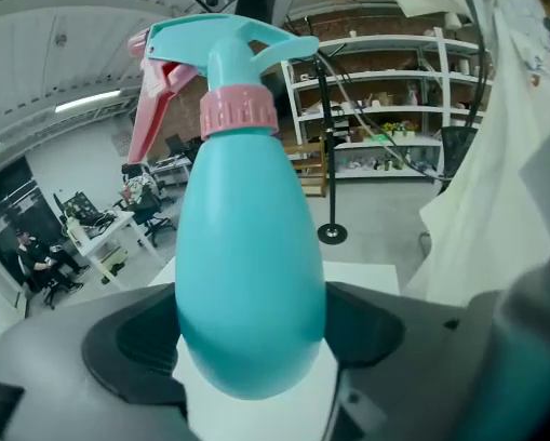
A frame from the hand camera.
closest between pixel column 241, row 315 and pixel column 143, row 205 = Pixel column 241, row 315
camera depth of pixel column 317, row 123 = 2.30 m
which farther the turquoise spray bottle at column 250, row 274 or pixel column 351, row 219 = Pixel column 351, row 219
